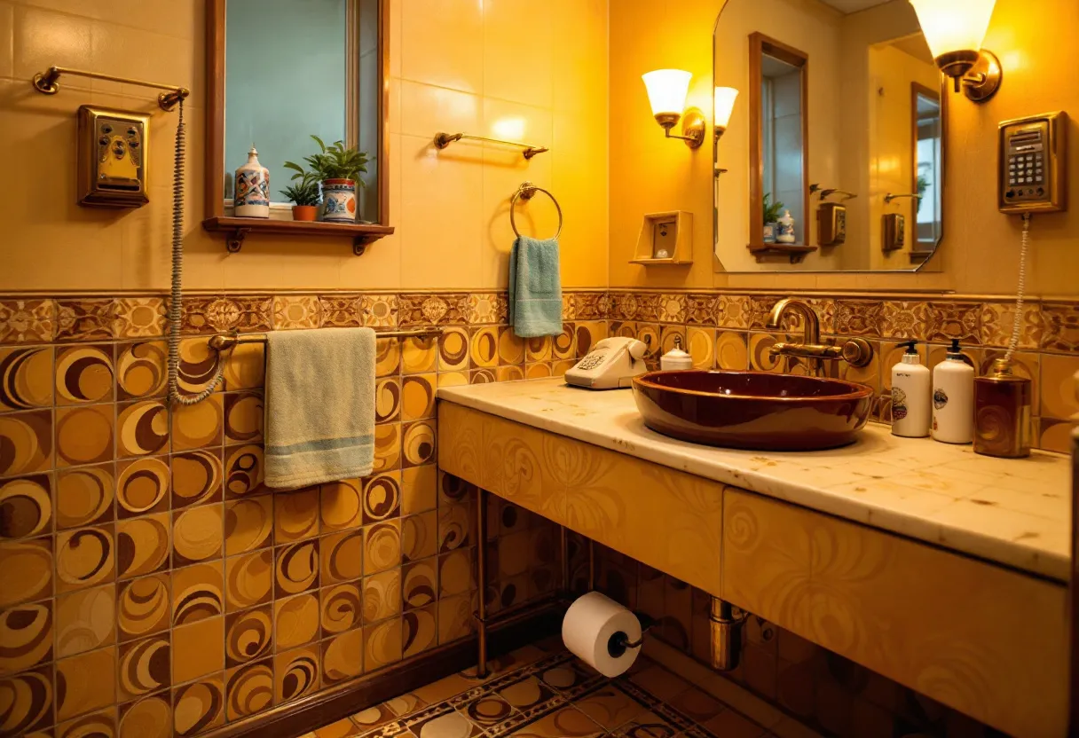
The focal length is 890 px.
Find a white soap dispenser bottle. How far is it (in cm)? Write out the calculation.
Location: (954, 398)
Edge pixels: (954, 339), (954, 443)
Span in pixels = 443 - 339 = 104 px
Actual span ≈ 15.9 cm
Depth = focal length × actual span / span in pixels = 890 × 15.9 / 104 = 136.1 cm
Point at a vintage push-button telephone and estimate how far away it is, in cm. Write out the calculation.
Location: (610, 365)
Edge pixels: (565, 382), (648, 349)
Span in pixels = √((648 - 565)² + (382 - 349)²) = 89 px
Actual span ≈ 18.6 cm
Depth = focal length × actual span / span in pixels = 890 × 18.6 / 89 = 186.0 cm
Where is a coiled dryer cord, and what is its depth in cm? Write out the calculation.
Location: (179, 284)
Edge pixels: (181, 98), (185, 403)
Span in pixels = √((185 - 181)² + (403 - 98)²) = 305 px
Actual span ≈ 51.4 cm
Depth = focal length × actual span / span in pixels = 890 × 51.4 / 305 = 150.0 cm
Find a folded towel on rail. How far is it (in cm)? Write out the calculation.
Location: (318, 405)
Edge pixels: (311, 483), (327, 329)
Span in pixels = √((327 - 311)² + (483 - 329)²) = 155 px
Actual span ≈ 28.4 cm
Depth = focal length × actual span / span in pixels = 890 × 28.4 / 155 = 163.1 cm
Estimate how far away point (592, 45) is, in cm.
209.9
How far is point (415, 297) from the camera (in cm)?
181.7
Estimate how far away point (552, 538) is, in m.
2.102
